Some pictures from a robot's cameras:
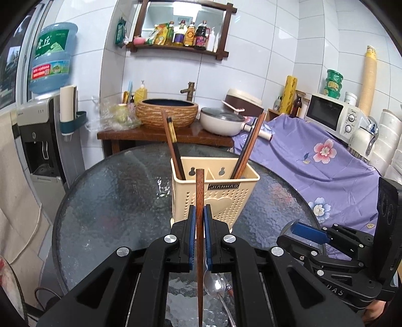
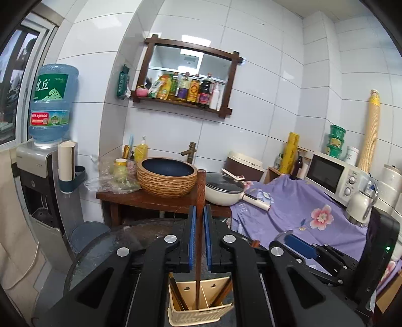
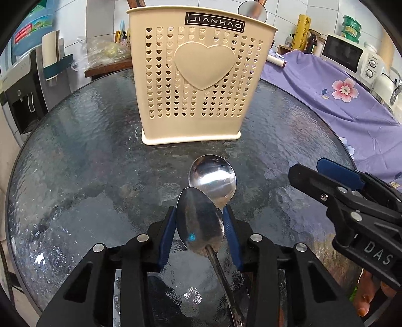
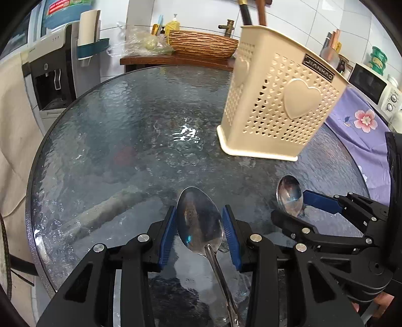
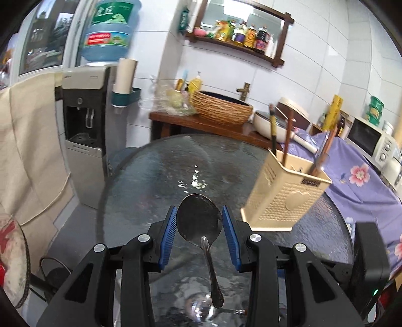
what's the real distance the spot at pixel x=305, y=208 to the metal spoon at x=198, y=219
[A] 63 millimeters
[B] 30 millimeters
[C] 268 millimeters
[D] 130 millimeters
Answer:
[C]
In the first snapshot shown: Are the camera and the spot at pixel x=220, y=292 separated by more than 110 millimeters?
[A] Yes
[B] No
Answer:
[A]
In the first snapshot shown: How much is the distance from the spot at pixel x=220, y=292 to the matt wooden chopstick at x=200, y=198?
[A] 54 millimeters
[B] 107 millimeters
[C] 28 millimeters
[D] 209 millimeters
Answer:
[D]
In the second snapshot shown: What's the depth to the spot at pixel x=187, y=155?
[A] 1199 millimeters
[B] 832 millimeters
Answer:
[A]
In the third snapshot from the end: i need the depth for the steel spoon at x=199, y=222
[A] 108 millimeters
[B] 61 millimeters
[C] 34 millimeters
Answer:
[A]
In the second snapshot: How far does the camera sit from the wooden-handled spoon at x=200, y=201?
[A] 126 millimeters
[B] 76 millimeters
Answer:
[A]
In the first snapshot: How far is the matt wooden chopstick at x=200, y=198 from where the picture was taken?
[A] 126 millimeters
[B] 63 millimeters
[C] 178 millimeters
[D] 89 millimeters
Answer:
[A]
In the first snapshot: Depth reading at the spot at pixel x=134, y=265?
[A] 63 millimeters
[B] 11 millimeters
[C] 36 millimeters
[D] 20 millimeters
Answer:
[A]
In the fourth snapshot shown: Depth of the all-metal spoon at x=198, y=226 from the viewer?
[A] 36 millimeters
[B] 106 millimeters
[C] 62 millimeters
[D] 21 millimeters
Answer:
[B]
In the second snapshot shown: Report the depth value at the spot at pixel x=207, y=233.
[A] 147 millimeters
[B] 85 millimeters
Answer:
[B]
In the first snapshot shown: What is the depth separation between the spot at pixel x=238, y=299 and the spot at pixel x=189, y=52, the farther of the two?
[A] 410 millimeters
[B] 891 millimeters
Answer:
[B]
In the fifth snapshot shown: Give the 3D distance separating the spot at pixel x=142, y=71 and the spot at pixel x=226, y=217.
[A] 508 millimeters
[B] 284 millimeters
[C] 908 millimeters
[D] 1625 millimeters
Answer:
[C]
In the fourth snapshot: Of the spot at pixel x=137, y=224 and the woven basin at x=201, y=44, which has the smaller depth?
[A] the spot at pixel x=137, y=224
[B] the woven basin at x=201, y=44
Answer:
[A]
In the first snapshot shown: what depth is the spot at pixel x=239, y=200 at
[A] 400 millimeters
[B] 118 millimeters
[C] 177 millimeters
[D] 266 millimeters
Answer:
[D]
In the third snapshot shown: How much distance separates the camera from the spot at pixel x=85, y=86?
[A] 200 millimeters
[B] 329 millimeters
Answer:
[B]
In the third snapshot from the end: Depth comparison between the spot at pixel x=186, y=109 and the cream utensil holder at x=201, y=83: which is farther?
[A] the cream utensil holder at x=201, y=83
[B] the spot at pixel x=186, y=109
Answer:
[B]
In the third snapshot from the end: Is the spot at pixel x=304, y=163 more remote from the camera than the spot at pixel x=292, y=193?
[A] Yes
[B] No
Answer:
[A]
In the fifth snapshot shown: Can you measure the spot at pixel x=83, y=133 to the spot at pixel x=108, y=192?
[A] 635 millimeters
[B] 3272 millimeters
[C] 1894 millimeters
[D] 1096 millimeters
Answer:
[A]
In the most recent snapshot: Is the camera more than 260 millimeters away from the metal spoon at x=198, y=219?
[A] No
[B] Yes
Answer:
[A]
